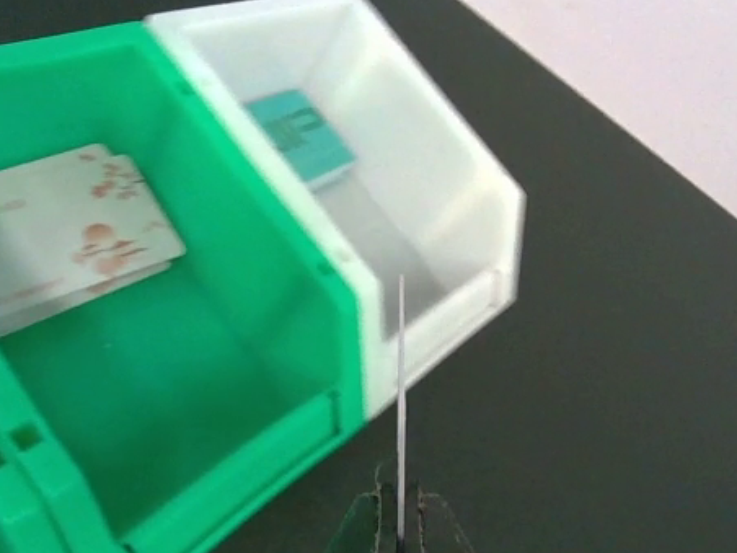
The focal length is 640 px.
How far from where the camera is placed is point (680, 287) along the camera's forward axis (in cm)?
48.3

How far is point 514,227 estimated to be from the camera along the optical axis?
1.054ft

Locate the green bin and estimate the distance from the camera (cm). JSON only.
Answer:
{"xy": [181, 400], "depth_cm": 26.8}

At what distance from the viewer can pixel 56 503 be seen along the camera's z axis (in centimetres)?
16.4

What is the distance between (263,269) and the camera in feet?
0.847

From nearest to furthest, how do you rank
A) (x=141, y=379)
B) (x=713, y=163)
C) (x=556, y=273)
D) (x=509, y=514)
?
1. (x=141, y=379)
2. (x=509, y=514)
3. (x=556, y=273)
4. (x=713, y=163)

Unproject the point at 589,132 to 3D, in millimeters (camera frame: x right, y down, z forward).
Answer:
(184, -119, 530)

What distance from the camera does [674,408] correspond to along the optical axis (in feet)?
1.348

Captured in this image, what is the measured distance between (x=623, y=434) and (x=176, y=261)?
0.905ft

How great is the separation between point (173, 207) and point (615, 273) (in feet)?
1.032

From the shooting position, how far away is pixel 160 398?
26.4 centimetres

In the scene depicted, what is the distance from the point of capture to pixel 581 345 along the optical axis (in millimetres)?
400

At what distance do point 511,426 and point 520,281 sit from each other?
101mm

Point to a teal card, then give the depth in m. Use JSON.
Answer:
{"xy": [302, 134], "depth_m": 0.350}

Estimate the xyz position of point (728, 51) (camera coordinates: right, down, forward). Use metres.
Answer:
(0.283, -0.177, 0.495)

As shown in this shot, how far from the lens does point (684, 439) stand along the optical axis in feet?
1.315

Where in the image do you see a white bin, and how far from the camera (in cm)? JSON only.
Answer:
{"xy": [428, 188], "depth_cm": 34.7}

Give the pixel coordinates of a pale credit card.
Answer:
[400,382]

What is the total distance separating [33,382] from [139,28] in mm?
142

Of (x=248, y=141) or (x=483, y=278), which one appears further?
(x=483, y=278)

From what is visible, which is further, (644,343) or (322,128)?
(644,343)
